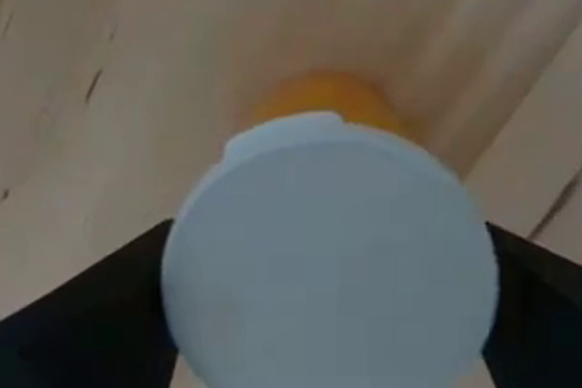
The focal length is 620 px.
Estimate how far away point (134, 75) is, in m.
0.142
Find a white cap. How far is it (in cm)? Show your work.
Location: (328, 265)
Edges: (175, 224), (486, 334)
Size in pixels = √((486 − 175)² + (334 − 224)²) = 330 px
True size ≈ 4.3 cm
Distance = focal length × true size ÷ size in pixels = 620 × 4.3 ÷ 330 = 8.1 cm
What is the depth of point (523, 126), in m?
0.140
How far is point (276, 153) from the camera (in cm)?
7.7
